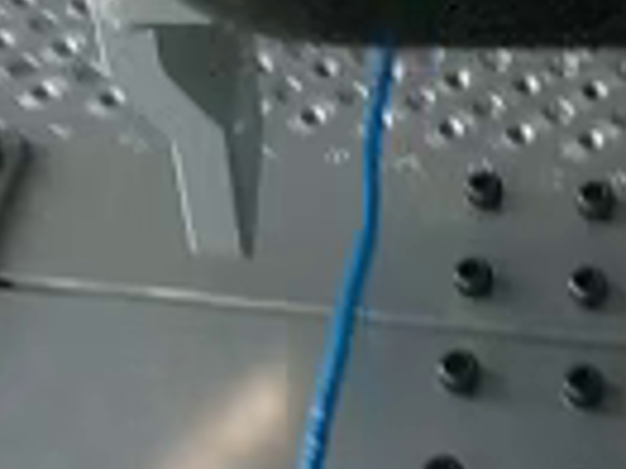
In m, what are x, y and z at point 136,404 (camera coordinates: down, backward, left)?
(0.041, -0.357, 0.043)

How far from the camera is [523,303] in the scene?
0.368 m

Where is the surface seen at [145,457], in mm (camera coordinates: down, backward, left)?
(52, -348, 39)

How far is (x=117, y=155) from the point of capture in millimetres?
412

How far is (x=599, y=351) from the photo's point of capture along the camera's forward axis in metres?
0.357

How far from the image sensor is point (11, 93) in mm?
431

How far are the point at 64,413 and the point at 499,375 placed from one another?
106 mm

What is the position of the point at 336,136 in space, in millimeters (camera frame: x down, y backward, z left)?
(-28, -411, -7)

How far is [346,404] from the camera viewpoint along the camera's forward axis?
35.3 cm

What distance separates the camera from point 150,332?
37.1 cm

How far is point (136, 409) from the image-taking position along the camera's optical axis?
35.6 centimetres

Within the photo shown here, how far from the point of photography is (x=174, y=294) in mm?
378

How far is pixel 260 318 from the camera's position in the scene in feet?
1.217
